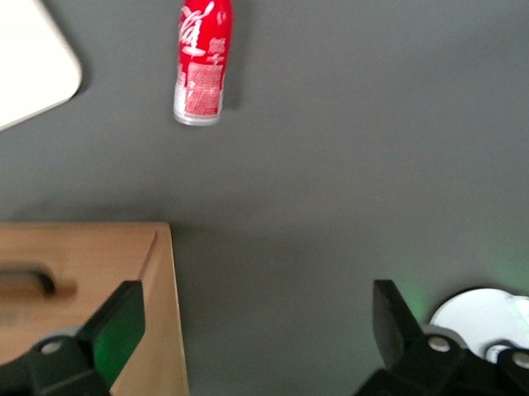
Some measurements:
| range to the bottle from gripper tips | 27 cm |
